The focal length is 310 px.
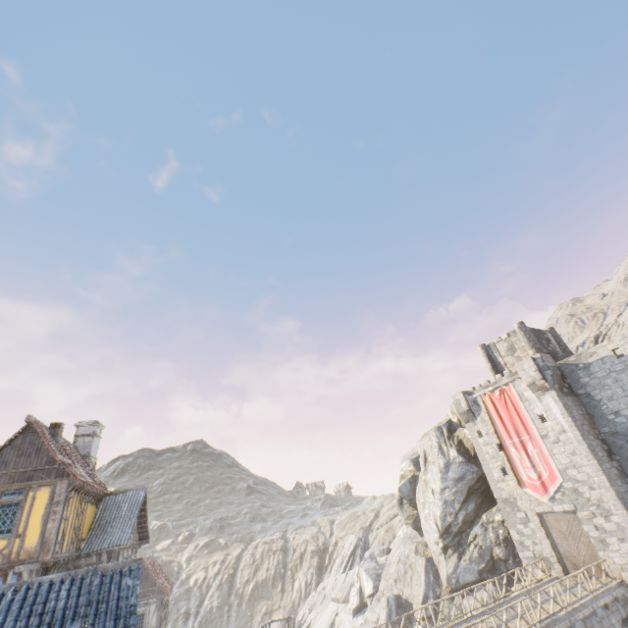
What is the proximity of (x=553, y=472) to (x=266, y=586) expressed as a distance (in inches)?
2053

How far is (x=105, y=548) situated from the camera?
16656 millimetres

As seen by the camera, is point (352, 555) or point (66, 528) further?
point (352, 555)

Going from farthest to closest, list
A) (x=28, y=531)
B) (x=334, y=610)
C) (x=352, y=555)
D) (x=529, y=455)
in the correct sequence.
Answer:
(x=352, y=555), (x=334, y=610), (x=529, y=455), (x=28, y=531)

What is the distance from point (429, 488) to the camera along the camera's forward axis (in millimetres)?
34844

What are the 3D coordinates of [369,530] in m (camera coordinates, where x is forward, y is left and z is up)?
(63.88, -11.28, -44.01)

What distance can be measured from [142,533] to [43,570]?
7073 millimetres

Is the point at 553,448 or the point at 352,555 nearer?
the point at 553,448

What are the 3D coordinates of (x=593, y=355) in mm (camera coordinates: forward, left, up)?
(25219, -22421, -3349)

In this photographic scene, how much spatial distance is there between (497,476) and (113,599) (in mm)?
30552

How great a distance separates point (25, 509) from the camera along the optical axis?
1391 centimetres

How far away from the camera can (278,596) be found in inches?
2007

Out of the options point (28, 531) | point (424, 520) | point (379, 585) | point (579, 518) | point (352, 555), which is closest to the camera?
point (28, 531)

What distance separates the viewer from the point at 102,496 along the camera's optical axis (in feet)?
62.4

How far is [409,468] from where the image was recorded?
40719 millimetres

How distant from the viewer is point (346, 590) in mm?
41406

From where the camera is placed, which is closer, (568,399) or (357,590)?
(568,399)

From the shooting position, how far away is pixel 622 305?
2598 inches

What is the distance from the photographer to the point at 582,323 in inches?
2837

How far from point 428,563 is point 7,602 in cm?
3914

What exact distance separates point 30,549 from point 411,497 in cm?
3826

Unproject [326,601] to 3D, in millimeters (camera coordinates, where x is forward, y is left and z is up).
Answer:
(43188, -1687, -39476)

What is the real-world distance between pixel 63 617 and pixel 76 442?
62.7ft
